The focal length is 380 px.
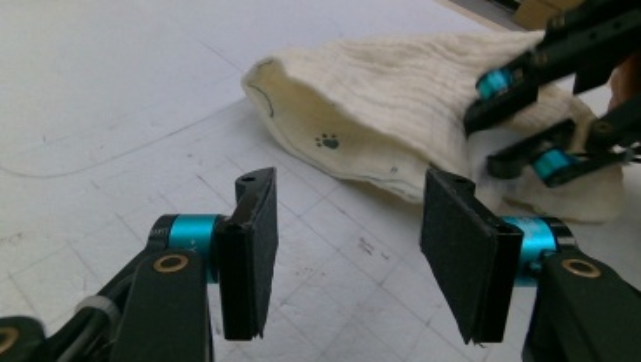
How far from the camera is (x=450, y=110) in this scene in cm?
20.4

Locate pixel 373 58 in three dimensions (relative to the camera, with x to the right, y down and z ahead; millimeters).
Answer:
(32, -74, 228)

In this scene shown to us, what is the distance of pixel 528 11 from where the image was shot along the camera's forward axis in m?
2.70

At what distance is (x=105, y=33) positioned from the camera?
0.25 metres

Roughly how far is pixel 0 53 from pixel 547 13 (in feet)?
10.49

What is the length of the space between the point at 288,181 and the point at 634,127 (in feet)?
0.51

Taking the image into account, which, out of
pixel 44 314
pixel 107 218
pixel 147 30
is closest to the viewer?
pixel 44 314

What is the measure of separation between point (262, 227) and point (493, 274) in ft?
0.15

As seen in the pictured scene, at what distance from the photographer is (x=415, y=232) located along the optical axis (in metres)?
0.19

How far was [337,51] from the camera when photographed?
0.747ft

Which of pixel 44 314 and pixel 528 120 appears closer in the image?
pixel 44 314

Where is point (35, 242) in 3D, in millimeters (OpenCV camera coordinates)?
(-107, 23, 139)

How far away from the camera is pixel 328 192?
0.632 feet

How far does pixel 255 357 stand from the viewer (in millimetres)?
129

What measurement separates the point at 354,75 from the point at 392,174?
0.205 feet

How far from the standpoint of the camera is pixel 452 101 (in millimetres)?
208

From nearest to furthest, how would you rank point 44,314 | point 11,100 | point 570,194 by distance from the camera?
point 44,314 → point 11,100 → point 570,194

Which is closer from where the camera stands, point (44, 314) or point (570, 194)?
point (44, 314)

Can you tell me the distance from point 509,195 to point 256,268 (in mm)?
180

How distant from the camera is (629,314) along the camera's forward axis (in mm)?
56

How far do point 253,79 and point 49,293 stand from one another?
13.4 cm

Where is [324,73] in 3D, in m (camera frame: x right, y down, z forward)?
(0.002, -0.057, 0.202)
